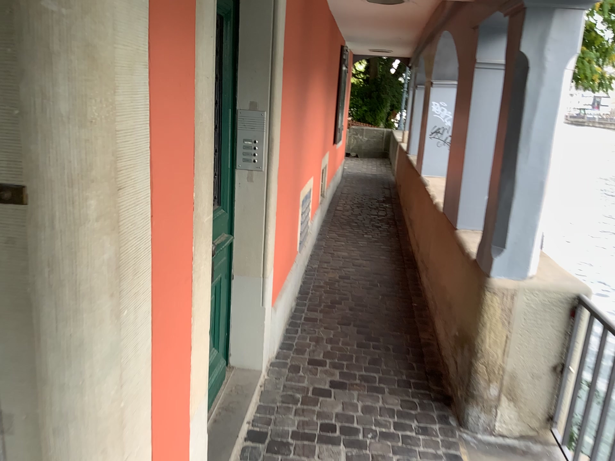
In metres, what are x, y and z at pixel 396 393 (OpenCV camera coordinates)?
(0.48, 0.84, 2.62)

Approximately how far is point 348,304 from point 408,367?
0.86 metres

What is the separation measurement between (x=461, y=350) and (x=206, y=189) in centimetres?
165

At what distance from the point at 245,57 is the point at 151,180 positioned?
1.46 meters

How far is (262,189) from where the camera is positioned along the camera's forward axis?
2541 millimetres

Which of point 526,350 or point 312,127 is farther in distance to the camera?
point 312,127

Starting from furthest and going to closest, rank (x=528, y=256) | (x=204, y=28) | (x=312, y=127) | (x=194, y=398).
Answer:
(x=312, y=127), (x=528, y=256), (x=194, y=398), (x=204, y=28)

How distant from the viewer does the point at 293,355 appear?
2928 mm

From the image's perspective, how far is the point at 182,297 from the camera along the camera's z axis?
1.25 m

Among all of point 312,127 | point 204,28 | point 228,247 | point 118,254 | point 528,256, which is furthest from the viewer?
point 312,127

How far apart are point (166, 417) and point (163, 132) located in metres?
0.68

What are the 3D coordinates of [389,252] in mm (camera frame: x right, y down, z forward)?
(845, 208, 4984)

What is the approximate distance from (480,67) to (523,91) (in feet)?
2.87

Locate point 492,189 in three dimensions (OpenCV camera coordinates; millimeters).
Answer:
(816, -177, 2197)

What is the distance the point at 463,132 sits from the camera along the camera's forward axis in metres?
2.94

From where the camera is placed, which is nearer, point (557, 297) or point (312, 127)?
point (557, 297)

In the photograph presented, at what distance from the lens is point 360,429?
231cm

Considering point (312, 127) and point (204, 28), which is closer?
point (204, 28)

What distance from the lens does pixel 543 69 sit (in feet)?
6.63

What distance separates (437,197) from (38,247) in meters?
3.59

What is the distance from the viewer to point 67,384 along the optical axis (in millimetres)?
869

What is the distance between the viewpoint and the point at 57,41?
728 millimetres

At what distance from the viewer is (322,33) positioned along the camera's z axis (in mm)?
3885
